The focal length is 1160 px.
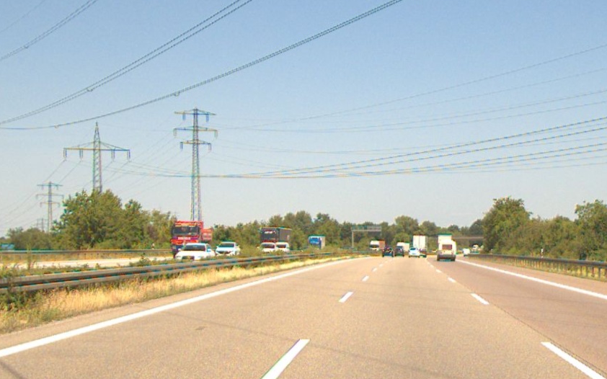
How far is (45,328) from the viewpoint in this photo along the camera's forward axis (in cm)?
2205

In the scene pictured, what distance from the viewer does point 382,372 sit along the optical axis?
14.2 metres

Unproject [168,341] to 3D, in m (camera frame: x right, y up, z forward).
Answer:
(-2.09, -2.26, 18.29)

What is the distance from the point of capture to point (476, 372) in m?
13.9

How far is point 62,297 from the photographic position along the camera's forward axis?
1007 inches

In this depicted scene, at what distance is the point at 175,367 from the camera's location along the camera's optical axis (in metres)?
14.5

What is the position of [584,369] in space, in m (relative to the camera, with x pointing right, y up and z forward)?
(3.47, -2.13, 14.08)

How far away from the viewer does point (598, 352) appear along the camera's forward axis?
16527 millimetres

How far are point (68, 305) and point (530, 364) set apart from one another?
12820 millimetres

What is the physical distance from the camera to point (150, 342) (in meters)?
18.3

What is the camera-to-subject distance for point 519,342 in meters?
18.1

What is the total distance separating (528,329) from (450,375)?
7610 millimetres

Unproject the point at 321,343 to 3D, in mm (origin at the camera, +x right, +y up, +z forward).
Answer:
(282, -2257, 17889)

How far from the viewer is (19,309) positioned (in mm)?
24180

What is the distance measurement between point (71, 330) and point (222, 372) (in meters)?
7.60
